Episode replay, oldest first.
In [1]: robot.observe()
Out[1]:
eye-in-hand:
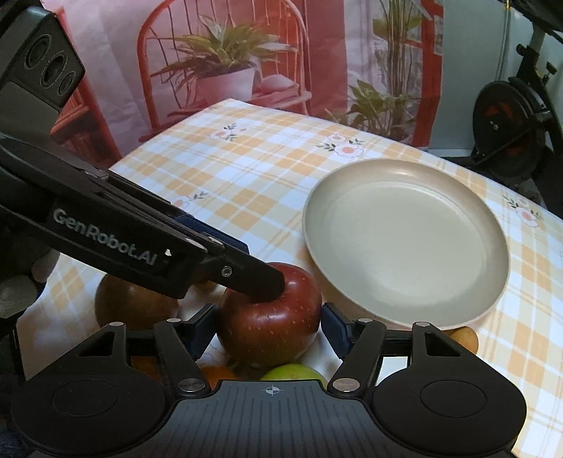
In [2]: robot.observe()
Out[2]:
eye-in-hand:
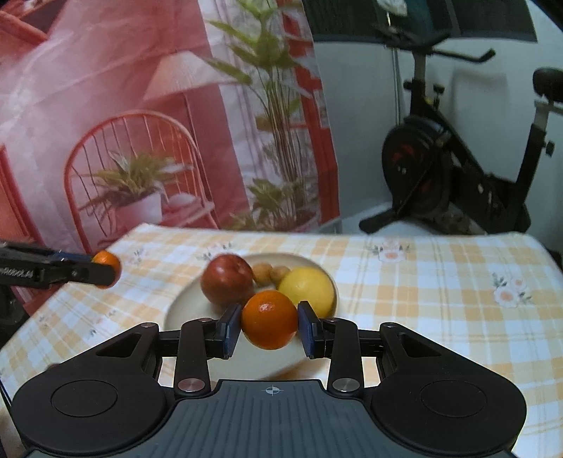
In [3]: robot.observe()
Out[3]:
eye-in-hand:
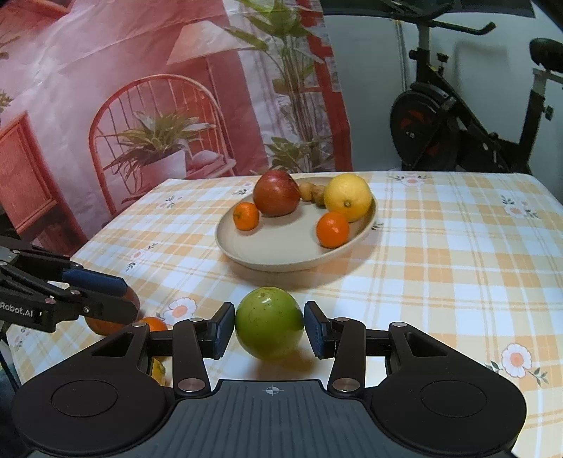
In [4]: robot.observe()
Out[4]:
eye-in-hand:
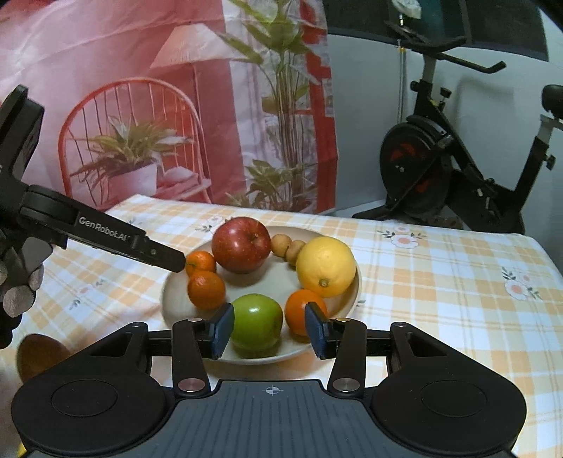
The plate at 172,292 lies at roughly 26.1 centimetres from the camera.
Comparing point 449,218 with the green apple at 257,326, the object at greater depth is point 449,218.
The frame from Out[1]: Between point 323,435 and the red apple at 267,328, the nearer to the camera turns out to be point 323,435.
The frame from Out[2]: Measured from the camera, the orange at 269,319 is 13.0 centimetres away.
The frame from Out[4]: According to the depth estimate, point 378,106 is 122.8 centimetres from the camera.
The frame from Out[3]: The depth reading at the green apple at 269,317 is 13.0 centimetres.
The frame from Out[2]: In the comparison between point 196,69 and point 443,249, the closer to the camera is point 443,249.
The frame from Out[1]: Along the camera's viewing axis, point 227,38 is 46.0 centimetres out.
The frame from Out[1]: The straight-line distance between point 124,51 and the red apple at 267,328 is 64.7 centimetres.
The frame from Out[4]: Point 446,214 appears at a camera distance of 110.0 centimetres.
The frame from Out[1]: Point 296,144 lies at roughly 35.3 centimetres from the camera.
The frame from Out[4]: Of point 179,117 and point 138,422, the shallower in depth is point 138,422.
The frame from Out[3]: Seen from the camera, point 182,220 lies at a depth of 44.0 centimetres.
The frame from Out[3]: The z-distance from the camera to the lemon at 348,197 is 26.8 centimetres.
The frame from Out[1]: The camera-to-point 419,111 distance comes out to 70.4 centimetres.
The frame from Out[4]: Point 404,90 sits 119.4 centimetres from the camera.
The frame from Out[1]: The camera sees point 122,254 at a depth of 7.0 centimetres.
